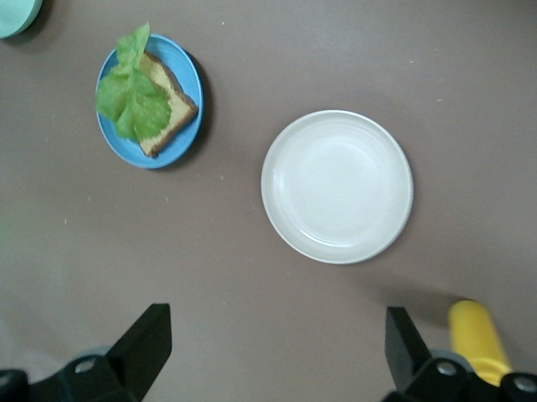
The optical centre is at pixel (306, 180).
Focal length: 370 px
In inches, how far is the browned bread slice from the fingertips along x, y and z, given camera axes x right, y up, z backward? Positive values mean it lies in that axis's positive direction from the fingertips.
(-6.6, 6.4, -14.6)
